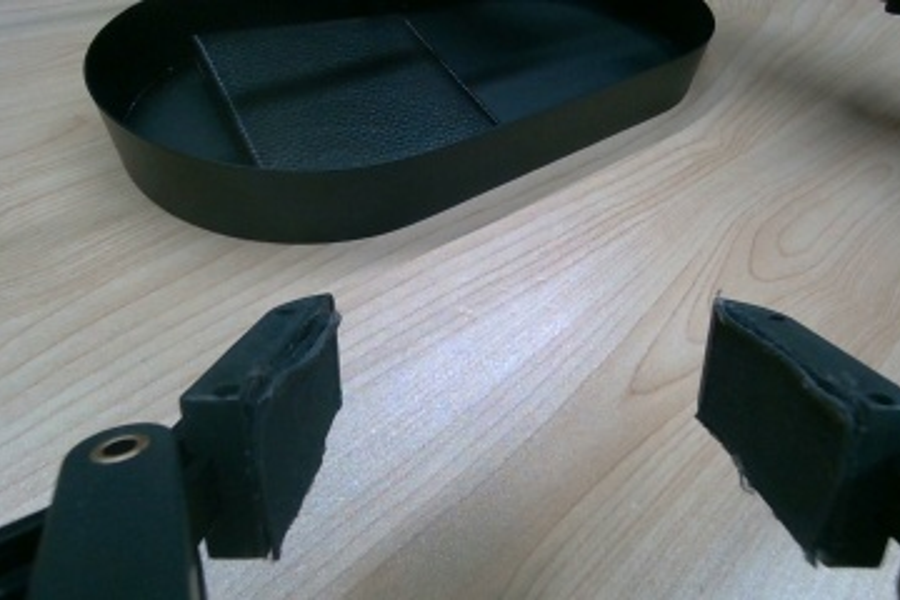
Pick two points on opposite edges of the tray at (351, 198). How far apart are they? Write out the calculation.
Real size: about 21.6 cm
Opposite edges: (106, 121), (643, 121)
Size in pixels = 643 - 106 = 537 px
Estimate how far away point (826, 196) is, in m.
0.234
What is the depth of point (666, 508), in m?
0.136
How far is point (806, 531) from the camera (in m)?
0.071
